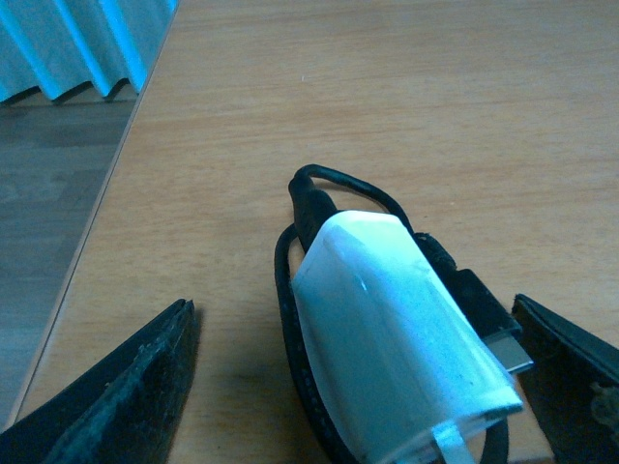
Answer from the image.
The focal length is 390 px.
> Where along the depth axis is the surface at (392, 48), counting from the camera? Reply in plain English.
Close to 22.4 centimeters.
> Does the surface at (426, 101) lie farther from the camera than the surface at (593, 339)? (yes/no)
Yes.
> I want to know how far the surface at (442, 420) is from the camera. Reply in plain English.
Somewhere near 6.1 centimeters.
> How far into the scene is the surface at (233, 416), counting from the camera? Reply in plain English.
Approximately 9.2 centimeters.
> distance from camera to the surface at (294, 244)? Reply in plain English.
About 12.1 centimeters.
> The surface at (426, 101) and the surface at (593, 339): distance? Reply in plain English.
Close to 13.4 centimeters.
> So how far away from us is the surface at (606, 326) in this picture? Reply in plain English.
Depth: 10.3 centimeters.
